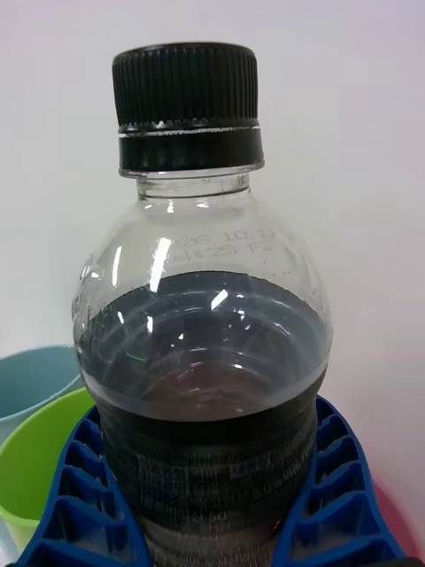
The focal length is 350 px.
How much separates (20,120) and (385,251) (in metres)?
0.430

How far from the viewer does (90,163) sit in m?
0.394

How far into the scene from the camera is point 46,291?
19.93 inches

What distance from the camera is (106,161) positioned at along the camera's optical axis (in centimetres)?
38.6

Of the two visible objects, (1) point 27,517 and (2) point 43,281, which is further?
(2) point 43,281

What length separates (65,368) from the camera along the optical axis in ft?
1.569

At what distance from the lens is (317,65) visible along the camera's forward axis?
11.21 inches

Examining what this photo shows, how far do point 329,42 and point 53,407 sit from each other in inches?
16.39

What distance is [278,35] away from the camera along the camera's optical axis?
0.291 metres

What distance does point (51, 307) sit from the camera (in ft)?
1.688

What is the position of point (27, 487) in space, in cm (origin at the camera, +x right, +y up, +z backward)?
(-16.4, -18.2, -31.1)

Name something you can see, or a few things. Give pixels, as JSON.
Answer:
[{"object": "bottle", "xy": [202, 354]}]

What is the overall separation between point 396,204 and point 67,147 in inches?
13.86

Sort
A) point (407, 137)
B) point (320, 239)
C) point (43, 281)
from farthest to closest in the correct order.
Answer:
point (43, 281) → point (320, 239) → point (407, 137)

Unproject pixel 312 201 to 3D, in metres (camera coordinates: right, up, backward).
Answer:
(0.096, 0.078, -0.322)

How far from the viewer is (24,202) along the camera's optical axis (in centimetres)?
46.1

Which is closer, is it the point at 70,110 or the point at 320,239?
the point at 320,239

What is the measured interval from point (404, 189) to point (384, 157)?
3.2 centimetres
